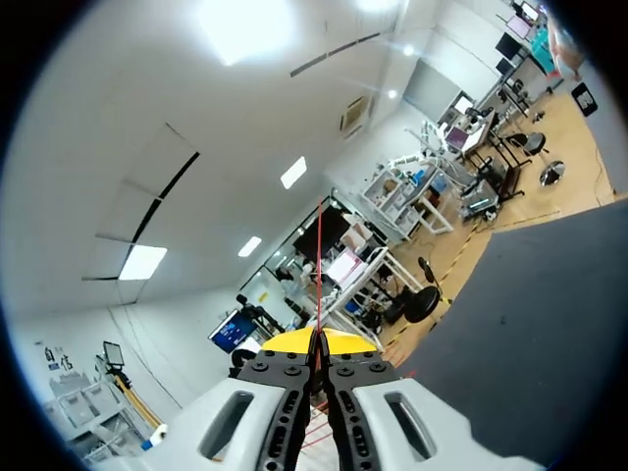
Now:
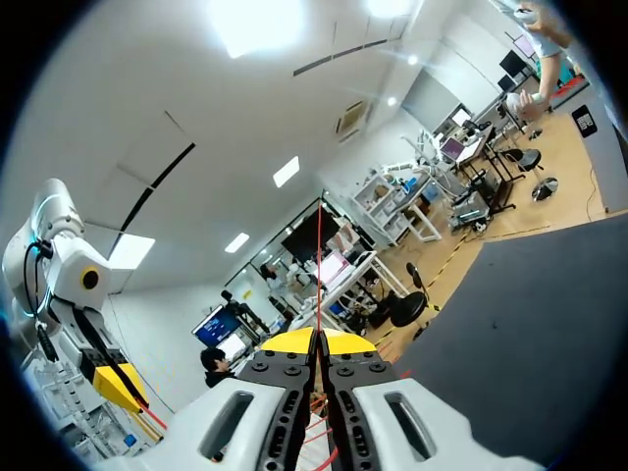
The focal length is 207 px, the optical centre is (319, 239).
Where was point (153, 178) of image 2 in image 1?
[160, 189]
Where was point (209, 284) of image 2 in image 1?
[224, 289]
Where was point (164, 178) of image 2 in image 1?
[171, 188]
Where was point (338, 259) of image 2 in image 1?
[350, 257]
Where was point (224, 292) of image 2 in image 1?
[239, 297]
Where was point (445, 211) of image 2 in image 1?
[455, 202]
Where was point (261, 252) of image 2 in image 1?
[275, 254]
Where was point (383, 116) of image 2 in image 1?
[385, 109]
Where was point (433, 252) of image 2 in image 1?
[445, 244]
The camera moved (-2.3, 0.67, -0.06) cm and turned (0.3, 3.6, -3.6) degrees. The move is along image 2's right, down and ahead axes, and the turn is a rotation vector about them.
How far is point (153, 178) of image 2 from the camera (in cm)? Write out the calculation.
In image 1: (160, 189)
Lens distortion: too large to triangulate
Depth by eye ~ 141.2 cm
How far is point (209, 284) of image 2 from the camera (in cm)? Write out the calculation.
In image 1: (224, 289)
Lens distortion: too large to triangulate
Depth by eye ~ 510.2 cm
